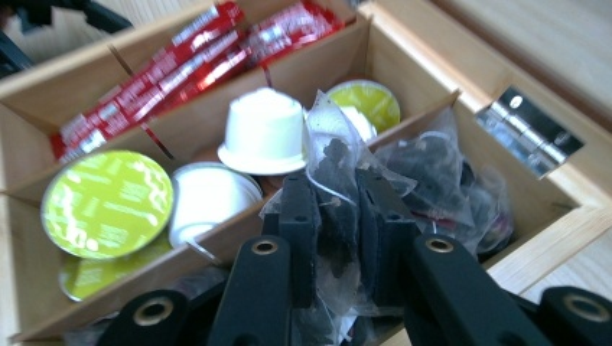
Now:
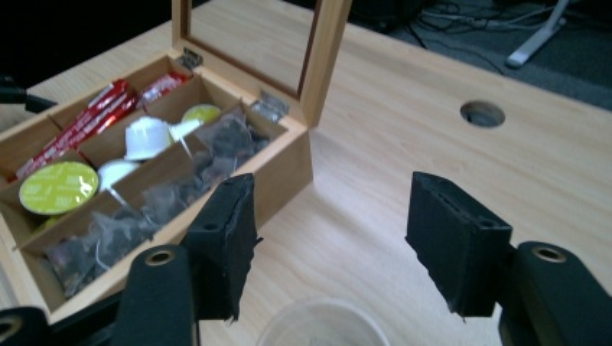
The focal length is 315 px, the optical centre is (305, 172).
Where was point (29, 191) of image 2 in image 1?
[61, 200]
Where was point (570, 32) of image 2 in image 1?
out of view
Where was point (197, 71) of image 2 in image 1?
[364, 10]
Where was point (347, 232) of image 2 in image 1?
out of view
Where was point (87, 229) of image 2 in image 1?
hidden
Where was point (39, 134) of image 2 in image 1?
[97, 77]
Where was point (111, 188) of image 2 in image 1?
[198, 244]
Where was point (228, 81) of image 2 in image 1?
[426, 45]
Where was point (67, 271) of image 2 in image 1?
out of view
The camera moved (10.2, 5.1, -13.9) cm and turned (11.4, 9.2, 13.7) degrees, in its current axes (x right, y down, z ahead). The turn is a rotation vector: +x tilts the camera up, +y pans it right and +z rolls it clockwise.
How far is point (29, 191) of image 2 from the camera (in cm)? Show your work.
Match in image 1: (61, 200)
Lens distortion: small
Corrected for the turn = (61, 200) rotated by (-11.4, -9.2, -13.7) degrees = (-26, 353)
Disparity in y = 353 - 191 = 162 px
Pixels from centre = 353 - 172 = 181 px
Depth = (focal length * move down - pixels from centre * move ahead) / disparity = (315 * 5.1 - 181 * (-13.9)) / 162 = (1606.5 - (-2515.9)) / 162 = 4122.4 / 162 = 25.4 cm
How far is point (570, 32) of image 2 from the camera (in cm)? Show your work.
Match in image 1: out of view, so can't triangulate
Depth: about 157.3 cm
